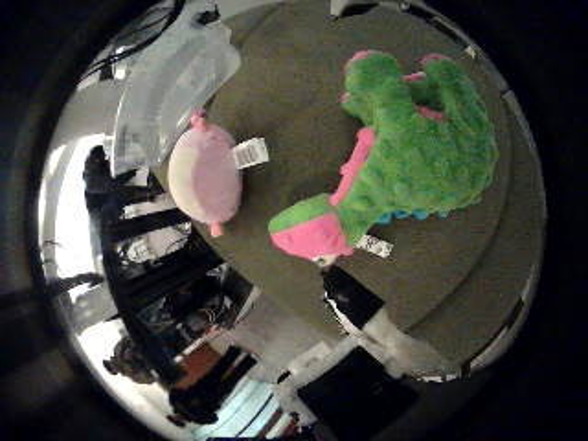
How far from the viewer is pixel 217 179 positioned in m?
0.133

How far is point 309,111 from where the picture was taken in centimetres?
14.1

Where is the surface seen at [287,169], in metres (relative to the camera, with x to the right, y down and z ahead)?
(-0.005, -0.059, 0.168)

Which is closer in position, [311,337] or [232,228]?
[232,228]

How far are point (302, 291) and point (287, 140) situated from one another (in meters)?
0.223

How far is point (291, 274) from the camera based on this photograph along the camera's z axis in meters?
0.208

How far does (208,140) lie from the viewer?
118mm

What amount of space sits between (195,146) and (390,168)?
0.555 feet

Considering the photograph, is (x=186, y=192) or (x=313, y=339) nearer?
(x=186, y=192)

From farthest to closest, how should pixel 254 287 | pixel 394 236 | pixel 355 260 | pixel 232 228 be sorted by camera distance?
pixel 254 287
pixel 232 228
pixel 355 260
pixel 394 236

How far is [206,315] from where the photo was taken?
1.431 ft

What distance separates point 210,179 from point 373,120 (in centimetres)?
15.1

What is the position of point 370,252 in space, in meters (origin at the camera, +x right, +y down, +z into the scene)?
(0.096, 0.043, 0.153)

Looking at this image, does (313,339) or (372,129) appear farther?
(313,339)

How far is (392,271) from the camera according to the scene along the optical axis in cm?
14.5

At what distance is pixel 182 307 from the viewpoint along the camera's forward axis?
36.1cm

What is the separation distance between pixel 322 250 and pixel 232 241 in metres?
0.200

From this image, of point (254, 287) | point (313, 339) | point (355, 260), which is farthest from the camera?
point (313, 339)

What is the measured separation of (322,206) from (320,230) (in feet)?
0.063

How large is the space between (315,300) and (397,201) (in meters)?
0.196

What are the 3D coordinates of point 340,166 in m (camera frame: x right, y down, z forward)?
(0.055, -0.057, 0.144)

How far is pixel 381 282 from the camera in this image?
0.506 ft

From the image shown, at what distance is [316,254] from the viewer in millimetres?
107
